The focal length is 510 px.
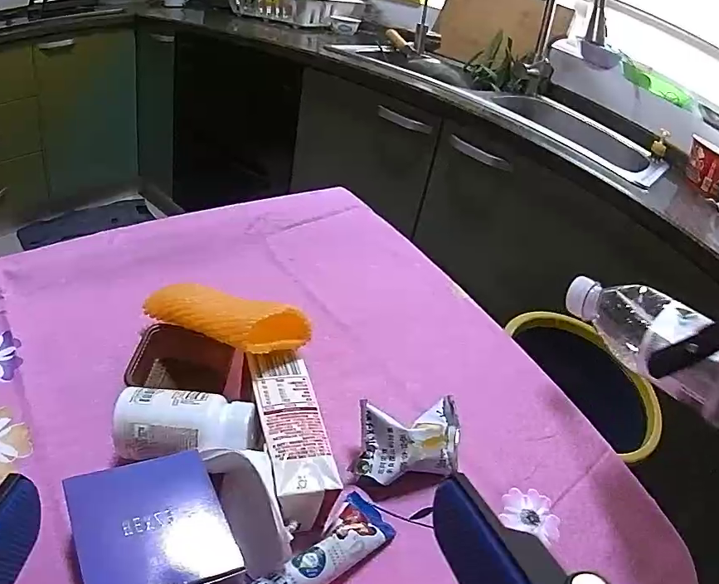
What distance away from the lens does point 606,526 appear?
1.108 ft

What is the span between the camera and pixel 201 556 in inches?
8.12

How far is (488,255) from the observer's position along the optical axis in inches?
39.83

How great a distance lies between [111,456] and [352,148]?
979 mm

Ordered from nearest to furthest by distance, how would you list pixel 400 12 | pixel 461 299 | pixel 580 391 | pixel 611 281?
1. pixel 461 299
2. pixel 580 391
3. pixel 611 281
4. pixel 400 12

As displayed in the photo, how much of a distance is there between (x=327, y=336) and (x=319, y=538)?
19.4 cm

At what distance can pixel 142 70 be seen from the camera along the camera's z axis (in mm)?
1630

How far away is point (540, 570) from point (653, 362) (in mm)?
296

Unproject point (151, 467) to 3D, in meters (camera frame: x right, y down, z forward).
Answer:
(-0.106, 0.091, 0.237)

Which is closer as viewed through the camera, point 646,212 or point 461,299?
point 461,299

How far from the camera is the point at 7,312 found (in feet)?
1.177

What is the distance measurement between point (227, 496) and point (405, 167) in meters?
0.913

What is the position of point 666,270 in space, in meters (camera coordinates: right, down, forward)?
(0.530, -0.050, 0.757)

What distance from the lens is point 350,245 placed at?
0.554 metres

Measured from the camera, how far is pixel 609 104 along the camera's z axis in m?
1.206

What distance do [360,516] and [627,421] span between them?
44.5cm

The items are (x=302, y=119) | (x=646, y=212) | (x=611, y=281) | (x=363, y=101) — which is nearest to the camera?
(x=646, y=212)

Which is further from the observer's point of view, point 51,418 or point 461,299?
point 461,299

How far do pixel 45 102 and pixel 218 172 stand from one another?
2.275 ft

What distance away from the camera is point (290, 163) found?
131.8cm

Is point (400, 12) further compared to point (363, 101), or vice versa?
point (400, 12)

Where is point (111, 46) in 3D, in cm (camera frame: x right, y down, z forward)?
(-82.4, -91.3, 152.3)

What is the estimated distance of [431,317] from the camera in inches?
19.33
